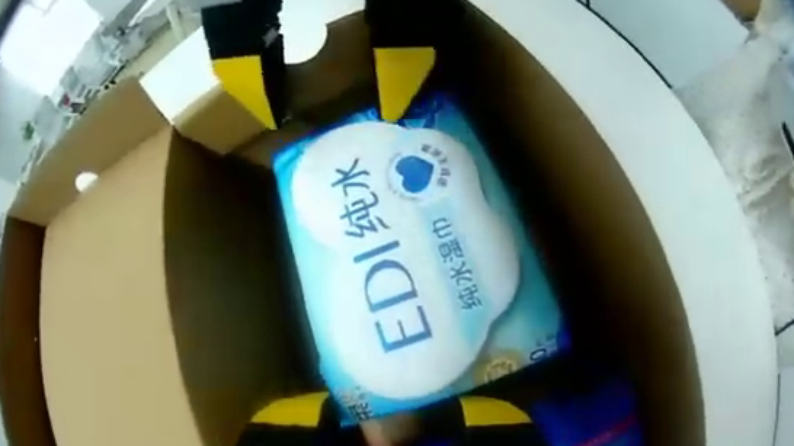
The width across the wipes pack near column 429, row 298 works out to 8.9 cm.
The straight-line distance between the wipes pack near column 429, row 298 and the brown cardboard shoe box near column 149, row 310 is 10.4 cm.
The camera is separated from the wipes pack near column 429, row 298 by 10.0 cm.
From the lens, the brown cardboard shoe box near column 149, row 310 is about 8.8 cm away.
